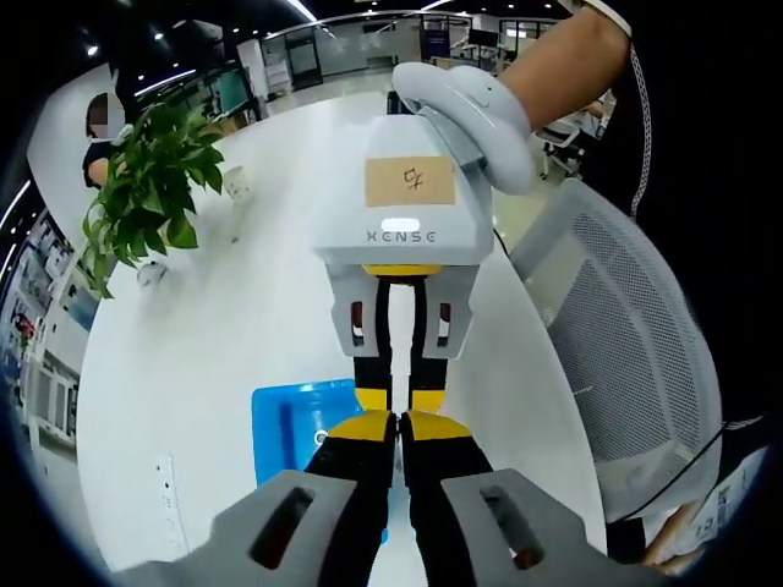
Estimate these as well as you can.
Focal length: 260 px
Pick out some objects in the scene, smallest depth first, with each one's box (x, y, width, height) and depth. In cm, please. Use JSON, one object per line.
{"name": "blue plastic tray", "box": [252, 379, 110, 106], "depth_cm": 25.7}
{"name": "white cup", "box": [223, 165, 28, 38], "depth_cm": 50.3}

